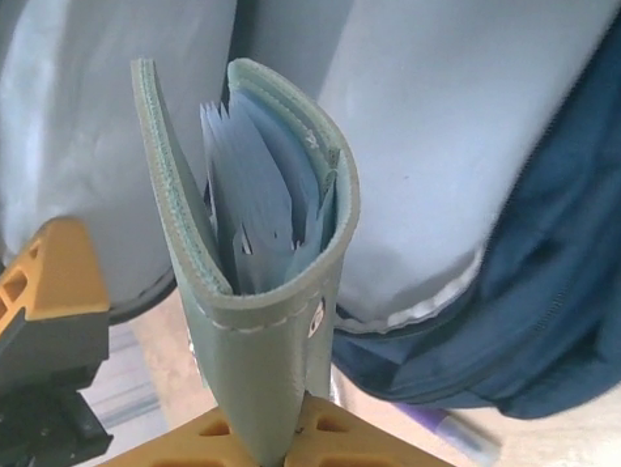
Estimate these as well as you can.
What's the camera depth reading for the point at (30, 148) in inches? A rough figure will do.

6

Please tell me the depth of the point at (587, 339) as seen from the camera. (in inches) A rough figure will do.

8

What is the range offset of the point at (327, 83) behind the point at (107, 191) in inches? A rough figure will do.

2

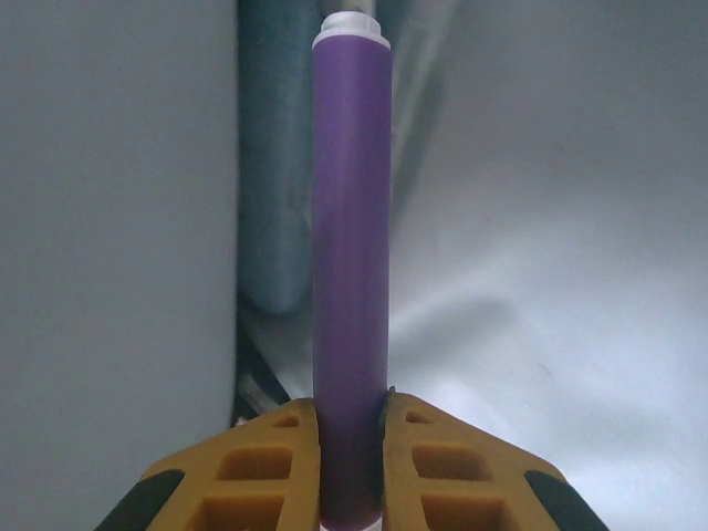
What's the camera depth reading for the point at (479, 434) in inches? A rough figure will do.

3

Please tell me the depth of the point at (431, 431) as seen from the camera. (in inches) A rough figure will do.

3

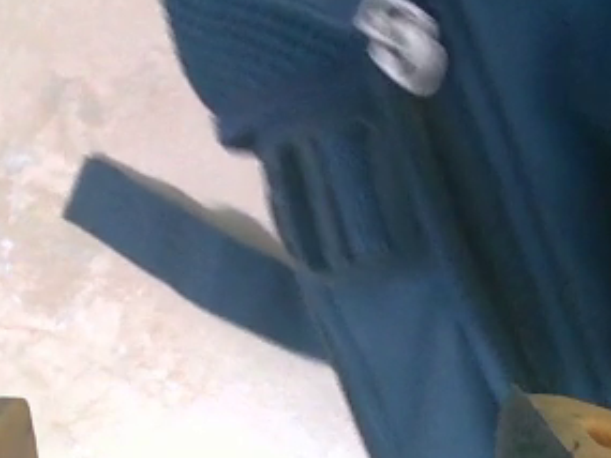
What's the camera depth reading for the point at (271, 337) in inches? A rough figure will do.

11

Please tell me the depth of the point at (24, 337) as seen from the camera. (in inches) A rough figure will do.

12

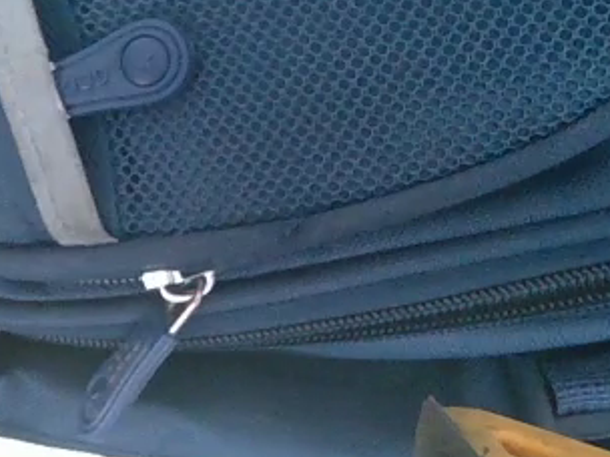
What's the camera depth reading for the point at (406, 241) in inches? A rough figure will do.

5

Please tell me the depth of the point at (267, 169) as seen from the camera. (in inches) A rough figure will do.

5

